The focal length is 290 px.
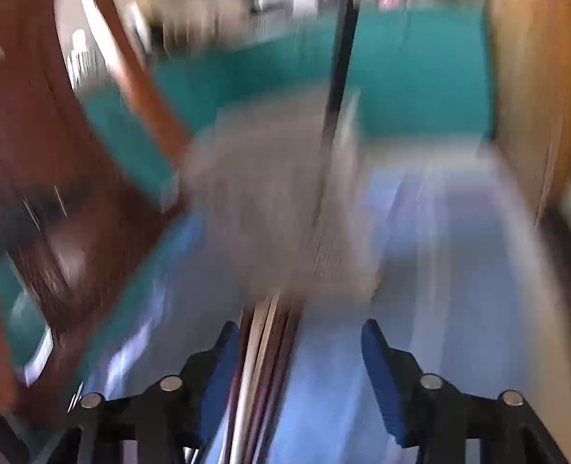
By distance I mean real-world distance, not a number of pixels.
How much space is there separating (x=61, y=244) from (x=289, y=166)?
0.239m

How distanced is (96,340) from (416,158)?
1.435 ft

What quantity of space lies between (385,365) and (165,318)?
27.0 centimetres

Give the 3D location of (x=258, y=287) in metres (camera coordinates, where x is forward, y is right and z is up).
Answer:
(0.288, -0.028, -0.056)

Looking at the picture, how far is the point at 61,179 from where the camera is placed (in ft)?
0.765

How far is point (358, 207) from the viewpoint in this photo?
0.660 feet

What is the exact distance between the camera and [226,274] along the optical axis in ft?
1.030

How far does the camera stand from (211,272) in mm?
321

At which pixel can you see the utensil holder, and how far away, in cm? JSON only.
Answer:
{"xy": [268, 212], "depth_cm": 22.3}

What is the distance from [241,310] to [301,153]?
165 millimetres

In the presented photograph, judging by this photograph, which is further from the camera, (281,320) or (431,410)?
(281,320)

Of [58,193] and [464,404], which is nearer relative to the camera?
[464,404]

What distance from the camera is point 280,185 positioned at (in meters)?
0.200

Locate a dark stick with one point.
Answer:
(340, 58)

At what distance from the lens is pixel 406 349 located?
0.608ft

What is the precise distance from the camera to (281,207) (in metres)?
0.215

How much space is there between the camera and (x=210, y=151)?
0.643 ft

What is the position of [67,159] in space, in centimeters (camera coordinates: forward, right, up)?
(24.0, -23.5, 8.3)

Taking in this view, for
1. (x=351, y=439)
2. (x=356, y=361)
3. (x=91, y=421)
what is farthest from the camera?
(x=356, y=361)
